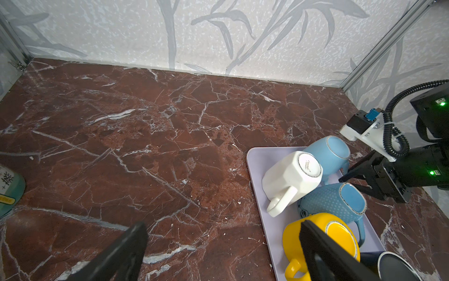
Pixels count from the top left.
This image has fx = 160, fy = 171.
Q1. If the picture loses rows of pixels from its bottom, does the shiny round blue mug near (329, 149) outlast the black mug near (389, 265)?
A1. yes

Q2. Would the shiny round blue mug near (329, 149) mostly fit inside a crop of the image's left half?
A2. no

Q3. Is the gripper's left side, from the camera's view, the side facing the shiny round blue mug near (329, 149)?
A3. no

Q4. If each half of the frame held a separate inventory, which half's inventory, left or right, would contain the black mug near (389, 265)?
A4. right

